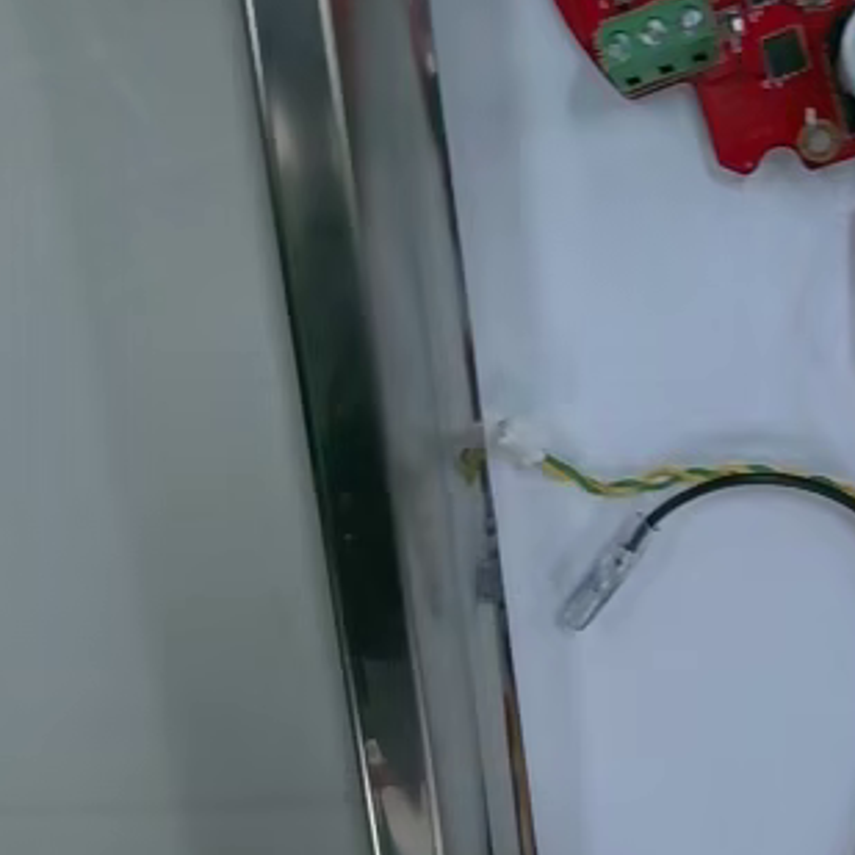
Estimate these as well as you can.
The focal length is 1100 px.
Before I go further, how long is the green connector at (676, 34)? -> 1.7 centimeters
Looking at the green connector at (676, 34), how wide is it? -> 1.1 centimeters
